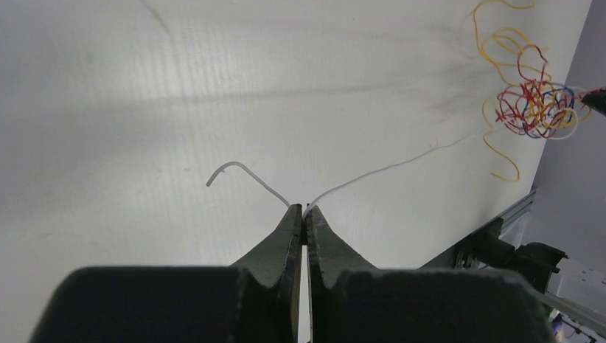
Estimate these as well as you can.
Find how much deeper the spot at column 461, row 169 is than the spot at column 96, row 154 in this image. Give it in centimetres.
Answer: around 32.2 centimeters
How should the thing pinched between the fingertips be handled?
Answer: Grip lightly, move slowly, avoid sharp bends
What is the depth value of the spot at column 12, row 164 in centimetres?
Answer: around 18.6 centimeters
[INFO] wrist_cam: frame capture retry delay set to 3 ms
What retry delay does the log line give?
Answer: The log line gives a retry delay of 3 ms.
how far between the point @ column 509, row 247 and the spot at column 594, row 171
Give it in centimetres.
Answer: around 32.5 centimeters
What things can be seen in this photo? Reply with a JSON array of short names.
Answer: ["gripper fingers", "thin wire", "tangled bundle of wires", "table", "dark mechanical part"]
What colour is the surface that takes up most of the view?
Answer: White or pale grey
